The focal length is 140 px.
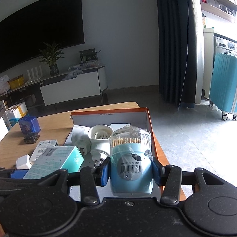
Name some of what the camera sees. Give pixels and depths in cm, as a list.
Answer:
- bandage box (56, 161): 17.0 cm
- blue toothpick jar (131, 164): 10.8 cm

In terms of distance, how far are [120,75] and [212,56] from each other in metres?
1.154

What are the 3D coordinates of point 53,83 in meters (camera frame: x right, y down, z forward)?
(-0.631, -0.340, 1.188)

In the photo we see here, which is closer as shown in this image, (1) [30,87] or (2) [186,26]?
(2) [186,26]

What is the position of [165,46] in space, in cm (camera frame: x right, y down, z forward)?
(47.9, -77.0, 123.6)

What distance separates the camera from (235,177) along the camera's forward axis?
520 mm

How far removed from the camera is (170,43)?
3.763 feet

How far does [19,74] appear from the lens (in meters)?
1.429

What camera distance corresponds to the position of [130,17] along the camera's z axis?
4.251 feet

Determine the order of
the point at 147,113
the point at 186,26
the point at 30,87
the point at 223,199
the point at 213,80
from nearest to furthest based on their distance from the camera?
the point at 223,199, the point at 147,113, the point at 186,26, the point at 213,80, the point at 30,87

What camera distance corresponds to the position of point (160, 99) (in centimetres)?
151.2

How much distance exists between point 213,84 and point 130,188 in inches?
60.50

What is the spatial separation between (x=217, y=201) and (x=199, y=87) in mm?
1415

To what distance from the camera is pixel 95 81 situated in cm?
123.6

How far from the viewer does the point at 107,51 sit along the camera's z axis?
150.2cm

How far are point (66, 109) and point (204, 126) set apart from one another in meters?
1.477

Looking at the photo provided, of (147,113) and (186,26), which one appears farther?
(186,26)

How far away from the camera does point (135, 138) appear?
128mm
